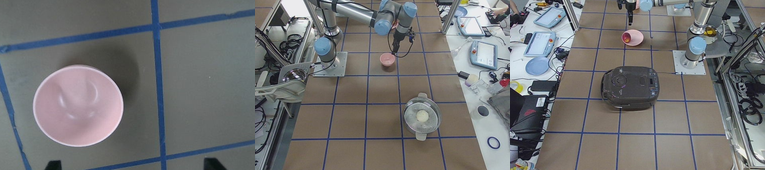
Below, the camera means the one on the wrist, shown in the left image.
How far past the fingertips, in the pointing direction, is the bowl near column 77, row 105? Something like 20.3 cm.
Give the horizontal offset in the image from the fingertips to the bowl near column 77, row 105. Should be 7.1 cm to the left.
